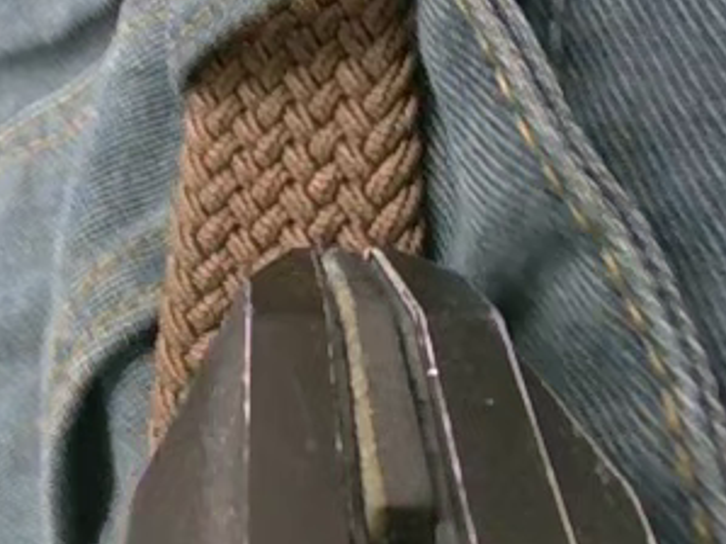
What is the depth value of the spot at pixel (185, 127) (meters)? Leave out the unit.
0.109
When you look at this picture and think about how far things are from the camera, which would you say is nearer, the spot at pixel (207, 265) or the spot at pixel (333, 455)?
spot at pixel (333, 455)
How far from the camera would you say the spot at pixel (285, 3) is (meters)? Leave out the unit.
0.099
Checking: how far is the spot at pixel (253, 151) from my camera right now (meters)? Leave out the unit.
0.100
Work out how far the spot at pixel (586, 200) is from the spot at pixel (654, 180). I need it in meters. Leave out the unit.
0.008
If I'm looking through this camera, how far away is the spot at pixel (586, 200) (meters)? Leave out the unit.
0.083
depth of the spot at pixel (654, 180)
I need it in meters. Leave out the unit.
0.088
